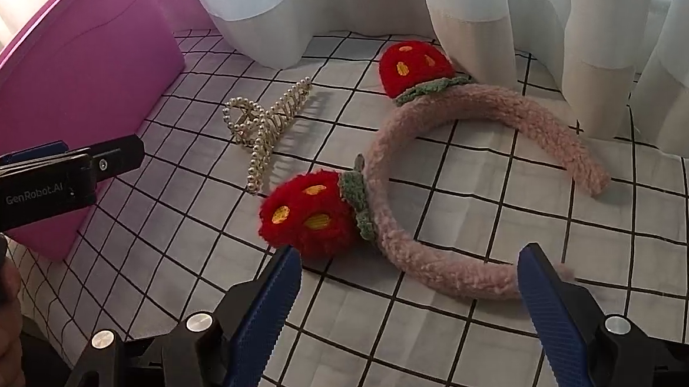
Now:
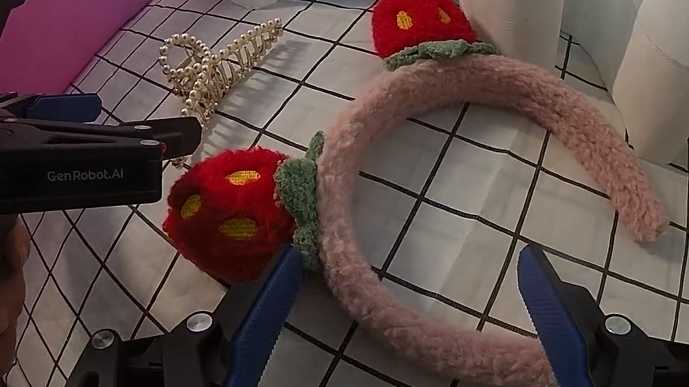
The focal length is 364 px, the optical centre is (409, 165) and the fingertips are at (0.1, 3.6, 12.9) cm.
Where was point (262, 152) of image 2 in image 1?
[324, 172]
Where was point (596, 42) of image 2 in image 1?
[547, 57]
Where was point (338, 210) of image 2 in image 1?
[381, 200]
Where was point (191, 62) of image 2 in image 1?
[246, 118]
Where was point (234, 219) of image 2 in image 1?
[313, 216]
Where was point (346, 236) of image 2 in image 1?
[388, 214]
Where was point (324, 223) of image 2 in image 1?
[373, 208]
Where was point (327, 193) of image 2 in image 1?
[372, 190]
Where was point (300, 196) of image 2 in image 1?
[356, 194]
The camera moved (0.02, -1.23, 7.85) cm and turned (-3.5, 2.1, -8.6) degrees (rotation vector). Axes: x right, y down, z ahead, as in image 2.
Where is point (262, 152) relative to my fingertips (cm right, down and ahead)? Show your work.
In image 1: (324, 172)
Lens distortion: too large to triangulate
Depth ≈ 13.8 cm
Right of the camera ≈ -5.9 cm
Down from the camera ≈ -0.5 cm
From the fingertips = (right, down, depth) − fingertips = (-5.9, -0.5, 13.8) − (0.1, 3.6, 12.9) = (-6.0, -4.1, 0.9) cm
If I closed now, would that point be between the fingertips? no
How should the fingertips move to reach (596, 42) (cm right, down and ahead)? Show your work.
In image 1: (547, 57)
Lens distortion: too large to triangulate
Depth ≈ 20.3 cm
Right of the camera ≈ 12.1 cm
Down from the camera ≈ -8.0 cm
From the fingertips = (right, down, depth) − fingertips = (12.1, -8.0, 20.3) − (0.1, 3.6, 12.9) = (12.0, -11.6, 7.4) cm
If I closed now, would that point be between the fingertips? no
